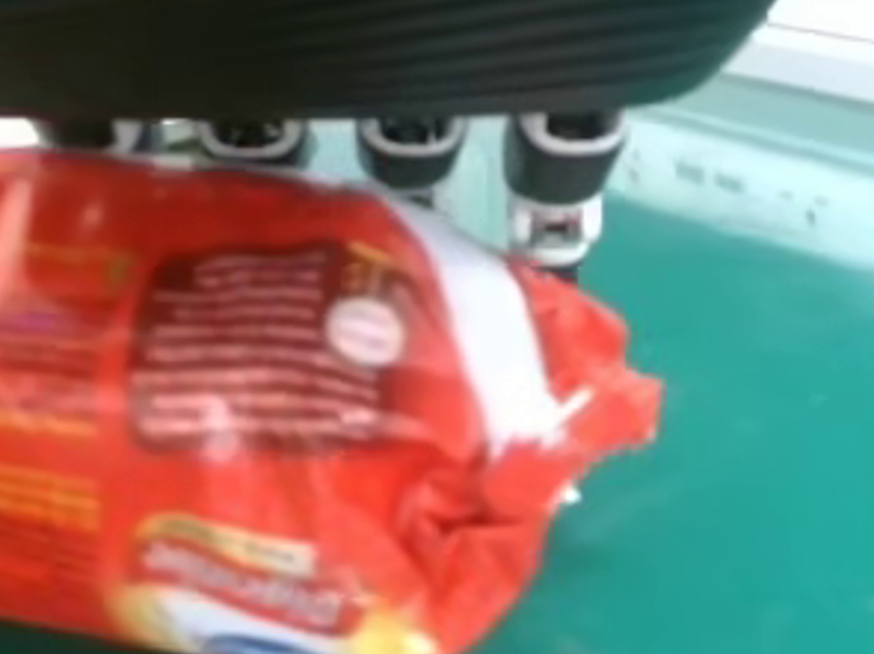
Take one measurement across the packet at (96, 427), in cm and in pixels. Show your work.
Real size ≈ 5.5 cm
Edges: (53, 630), (153, 164)
Size in pixels = √((153 − 53)² + (630 − 164)²) = 477 px
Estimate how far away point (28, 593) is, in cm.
12.4
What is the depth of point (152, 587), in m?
0.12
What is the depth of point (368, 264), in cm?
11.5
